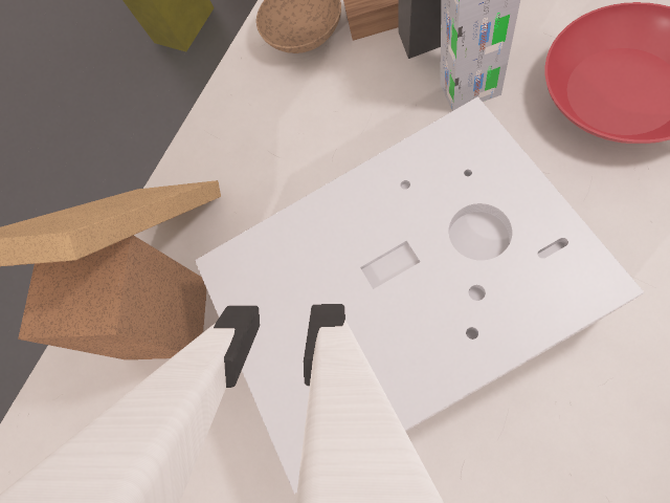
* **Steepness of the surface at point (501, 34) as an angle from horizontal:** 90 degrees
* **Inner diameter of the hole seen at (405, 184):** 6 millimetres
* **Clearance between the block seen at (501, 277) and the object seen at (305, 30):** 158 millimetres
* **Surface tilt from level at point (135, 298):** 90 degrees
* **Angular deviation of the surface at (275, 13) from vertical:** 39 degrees
